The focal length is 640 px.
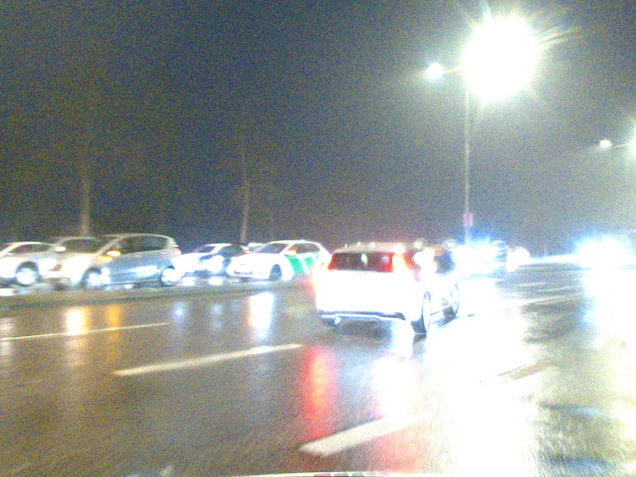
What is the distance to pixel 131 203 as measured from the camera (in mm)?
45700

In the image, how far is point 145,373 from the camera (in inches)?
285

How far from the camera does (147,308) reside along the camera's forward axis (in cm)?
1370

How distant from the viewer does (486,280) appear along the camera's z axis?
25.1m

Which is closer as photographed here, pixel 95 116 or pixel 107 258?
pixel 107 258

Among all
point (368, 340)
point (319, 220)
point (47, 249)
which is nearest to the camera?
point (368, 340)

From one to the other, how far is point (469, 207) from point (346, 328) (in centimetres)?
1987

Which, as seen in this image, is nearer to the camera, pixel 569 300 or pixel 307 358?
pixel 307 358

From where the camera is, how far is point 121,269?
719 inches

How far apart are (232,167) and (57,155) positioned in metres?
10.9

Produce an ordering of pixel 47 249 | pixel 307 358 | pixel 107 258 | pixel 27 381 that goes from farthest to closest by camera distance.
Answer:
pixel 47 249 → pixel 107 258 → pixel 307 358 → pixel 27 381

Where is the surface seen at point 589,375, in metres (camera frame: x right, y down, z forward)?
(3.19, 1.53, 7.47)

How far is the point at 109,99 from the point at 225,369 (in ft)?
91.6

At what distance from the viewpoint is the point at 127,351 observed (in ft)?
28.4

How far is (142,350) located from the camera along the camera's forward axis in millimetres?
8692

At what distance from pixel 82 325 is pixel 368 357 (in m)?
5.28

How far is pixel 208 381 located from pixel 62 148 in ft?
88.2

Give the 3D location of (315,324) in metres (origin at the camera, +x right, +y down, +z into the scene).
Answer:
(-0.05, 1.31, 10.28)

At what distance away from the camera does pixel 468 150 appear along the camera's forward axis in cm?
2944

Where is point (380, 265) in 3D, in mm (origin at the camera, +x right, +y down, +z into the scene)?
(957, 397, 9874)

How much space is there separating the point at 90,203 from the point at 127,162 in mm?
2846

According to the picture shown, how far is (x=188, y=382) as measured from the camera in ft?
22.6

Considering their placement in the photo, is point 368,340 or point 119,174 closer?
point 368,340
